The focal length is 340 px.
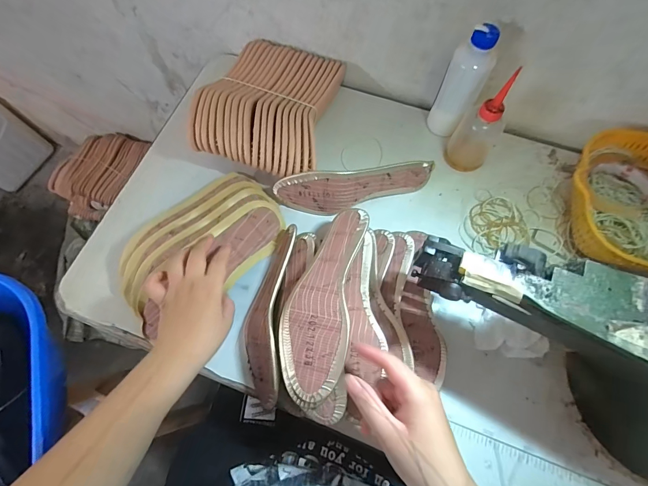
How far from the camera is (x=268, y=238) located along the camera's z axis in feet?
1.67

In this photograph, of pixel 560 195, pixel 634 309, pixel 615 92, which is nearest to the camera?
pixel 634 309

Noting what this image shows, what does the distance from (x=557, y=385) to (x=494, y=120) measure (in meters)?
0.36

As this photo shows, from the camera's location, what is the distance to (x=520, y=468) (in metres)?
0.41

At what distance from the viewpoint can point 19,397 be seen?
0.53 metres

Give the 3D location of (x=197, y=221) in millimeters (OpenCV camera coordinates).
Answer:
(-180, -30, 487)

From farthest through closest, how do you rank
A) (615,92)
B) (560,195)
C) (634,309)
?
(560,195), (615,92), (634,309)

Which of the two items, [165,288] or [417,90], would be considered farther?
[417,90]

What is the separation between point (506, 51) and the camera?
457 mm

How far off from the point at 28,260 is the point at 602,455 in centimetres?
180.9

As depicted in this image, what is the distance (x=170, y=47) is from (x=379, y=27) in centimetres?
44.5

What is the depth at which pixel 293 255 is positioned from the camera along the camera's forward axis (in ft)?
1.58

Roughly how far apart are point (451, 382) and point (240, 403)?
30.3 centimetres

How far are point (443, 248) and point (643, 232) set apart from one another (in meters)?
0.30

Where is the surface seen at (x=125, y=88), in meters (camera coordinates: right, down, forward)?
(-0.518, -0.404, 0.897)

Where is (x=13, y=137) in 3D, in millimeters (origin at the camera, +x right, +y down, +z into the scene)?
(-1186, -403, 1311)

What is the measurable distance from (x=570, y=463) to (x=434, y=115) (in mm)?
505

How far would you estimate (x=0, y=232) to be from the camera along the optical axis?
1.39 metres

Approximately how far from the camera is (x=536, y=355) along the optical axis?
0.45 metres

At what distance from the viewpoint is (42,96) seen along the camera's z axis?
114.2 centimetres

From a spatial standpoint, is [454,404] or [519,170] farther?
[519,170]

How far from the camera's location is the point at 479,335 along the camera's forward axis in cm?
46.2
